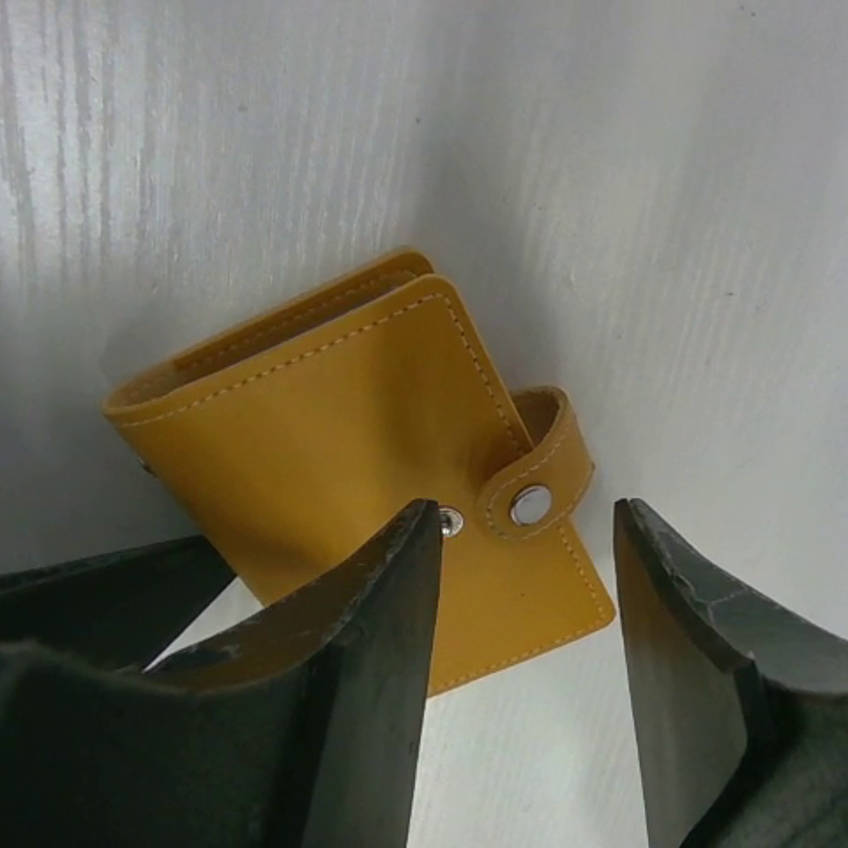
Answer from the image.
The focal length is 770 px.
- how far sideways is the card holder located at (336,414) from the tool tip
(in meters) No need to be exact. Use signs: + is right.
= -0.04
